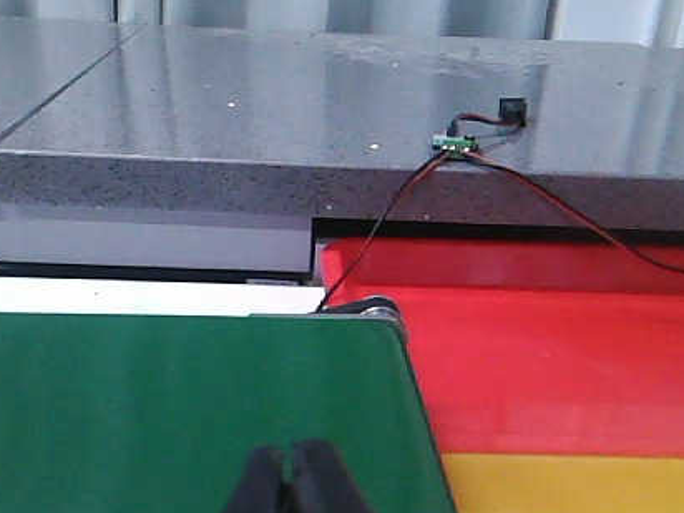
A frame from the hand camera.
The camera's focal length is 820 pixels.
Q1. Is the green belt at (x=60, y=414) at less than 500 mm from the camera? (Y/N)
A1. Y

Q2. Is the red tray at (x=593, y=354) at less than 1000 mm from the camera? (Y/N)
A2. Y

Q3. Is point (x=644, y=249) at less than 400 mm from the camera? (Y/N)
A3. N

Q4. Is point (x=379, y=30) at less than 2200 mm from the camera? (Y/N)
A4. Y

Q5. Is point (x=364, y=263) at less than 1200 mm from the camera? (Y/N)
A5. Y

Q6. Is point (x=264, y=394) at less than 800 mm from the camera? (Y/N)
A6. Y

